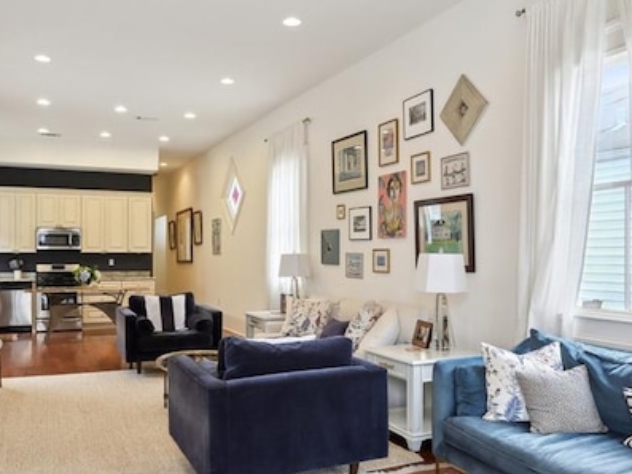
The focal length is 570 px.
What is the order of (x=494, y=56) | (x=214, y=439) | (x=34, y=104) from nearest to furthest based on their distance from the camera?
(x=214, y=439) < (x=494, y=56) < (x=34, y=104)

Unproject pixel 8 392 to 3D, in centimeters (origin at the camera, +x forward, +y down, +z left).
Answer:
(515, 143, 283)

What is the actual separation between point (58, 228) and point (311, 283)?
5473 millimetres

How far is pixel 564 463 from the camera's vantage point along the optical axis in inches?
93.7

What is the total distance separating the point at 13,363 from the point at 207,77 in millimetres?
4008

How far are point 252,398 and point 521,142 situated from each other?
2337 millimetres

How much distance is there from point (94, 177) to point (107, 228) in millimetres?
947

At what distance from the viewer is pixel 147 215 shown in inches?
407

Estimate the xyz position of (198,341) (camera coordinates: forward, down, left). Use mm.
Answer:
(6188, 1138, 1289)

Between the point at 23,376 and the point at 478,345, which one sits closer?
the point at 478,345

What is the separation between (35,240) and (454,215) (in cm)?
780

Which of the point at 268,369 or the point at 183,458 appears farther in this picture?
the point at 183,458

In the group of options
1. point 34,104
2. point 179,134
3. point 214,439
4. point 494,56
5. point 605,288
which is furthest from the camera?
point 179,134

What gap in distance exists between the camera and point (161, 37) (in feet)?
15.6

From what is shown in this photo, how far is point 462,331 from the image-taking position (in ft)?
13.8

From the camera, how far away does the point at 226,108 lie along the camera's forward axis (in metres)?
7.27

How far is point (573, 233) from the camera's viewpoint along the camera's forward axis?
10.8 feet

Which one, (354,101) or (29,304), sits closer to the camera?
(354,101)

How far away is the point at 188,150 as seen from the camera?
10.1 meters

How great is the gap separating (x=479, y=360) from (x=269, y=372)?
3.86 feet

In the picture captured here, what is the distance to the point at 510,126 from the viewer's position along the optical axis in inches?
151

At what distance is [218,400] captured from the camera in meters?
2.77

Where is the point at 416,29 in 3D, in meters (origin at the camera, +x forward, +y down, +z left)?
(4.72, -1.70, -0.81)
